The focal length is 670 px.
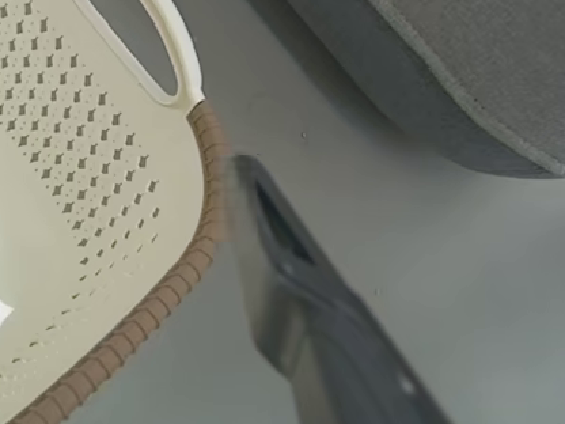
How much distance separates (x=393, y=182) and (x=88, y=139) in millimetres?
302

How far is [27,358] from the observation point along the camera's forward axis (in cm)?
32.0

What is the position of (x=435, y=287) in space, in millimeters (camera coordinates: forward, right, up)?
(557, 111, -56)

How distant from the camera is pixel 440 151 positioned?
512 mm

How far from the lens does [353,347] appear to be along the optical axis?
0.308 ft

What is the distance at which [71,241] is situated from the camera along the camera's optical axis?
1.201ft

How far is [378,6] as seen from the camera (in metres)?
0.445

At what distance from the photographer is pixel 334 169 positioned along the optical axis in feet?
1.785

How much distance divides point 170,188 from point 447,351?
306 mm

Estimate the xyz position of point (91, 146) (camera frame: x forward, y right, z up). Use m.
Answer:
(0.337, -0.097, 0.033)

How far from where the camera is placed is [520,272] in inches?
24.20

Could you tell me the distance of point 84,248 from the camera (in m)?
0.360

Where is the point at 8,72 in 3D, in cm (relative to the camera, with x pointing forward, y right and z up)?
(34.2, -14.8, 7.7)

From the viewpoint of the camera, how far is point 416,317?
0.533 metres
